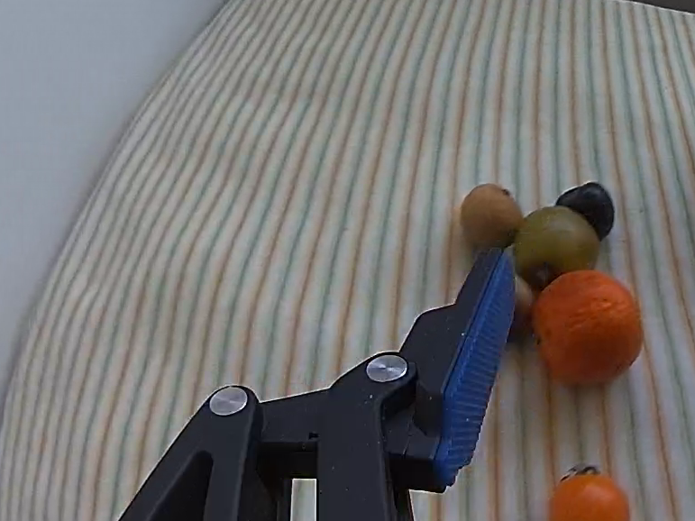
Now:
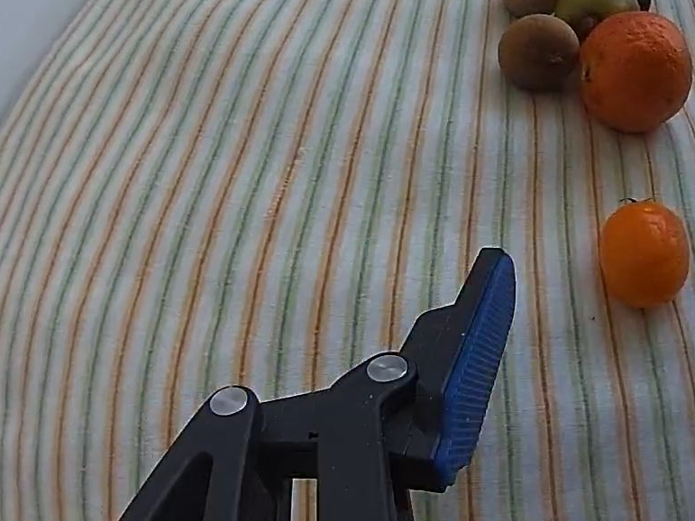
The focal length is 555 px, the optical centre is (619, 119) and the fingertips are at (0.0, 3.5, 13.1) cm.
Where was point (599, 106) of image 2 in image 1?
[552, 372]
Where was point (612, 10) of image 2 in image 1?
[564, 261]
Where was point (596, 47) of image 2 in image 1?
[544, 320]
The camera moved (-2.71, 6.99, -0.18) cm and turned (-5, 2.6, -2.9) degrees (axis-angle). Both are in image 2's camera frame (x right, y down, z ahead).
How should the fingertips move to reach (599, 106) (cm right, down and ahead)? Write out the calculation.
Match in image 1: (552, 372)
Lens distortion: too large to triangulate
Depth by eye ≈ 17.4 cm
Right of the camera = (x - centre x) · depth / focal length = (599 - 619) · 17.4 / 555 = -0.6 cm
Down from the camera = (y - centre y) · depth / focal length = (106 - 119) · 17.4 / 555 = -0.4 cm
From the fingertips = (right, down, depth) - fingertips = (-0.6, -0.4, 17.4) - (0.0, 3.5, 13.1) = (-0.6, -3.9, 4.3) cm
If I closed now, would that point be between the fingertips? no
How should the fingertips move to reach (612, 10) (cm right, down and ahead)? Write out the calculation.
Match in image 1: (564, 261)
Lens distortion: small
With the camera's turn undone = (564, 261) rotated by (5, -2.6, 2.9) degrees = (534, 208)
Shift in y = 208 - 10 = 198 px
Pixels from centre = 208 - 119 = 89 px
Depth = (focal length · move down - pixels from centre · move ahead) / shift = (555 · 6.99 - 89 · (-0.18)) / 198 = (3879.45 - (-16.02)) / 198 = 3895.47 / 198 = 19.7 cm
Right of the camera = (x - centre x) · depth / focal length = (612 - 619) · 19.7 / 555 = -0.2 cm
Down from the camera = (y - centre y) · depth / focal length = (10 - 119) · 19.7 / 555 = -3.9 cm
From the fingertips = (right, down, depth) - fingertips = (-0.2, -3.9, 19.7) - (0.0, 3.5, 13.1) = (-0.2, -7.4, 6.6) cm
If I closed now, would that point be between the fingertips? no
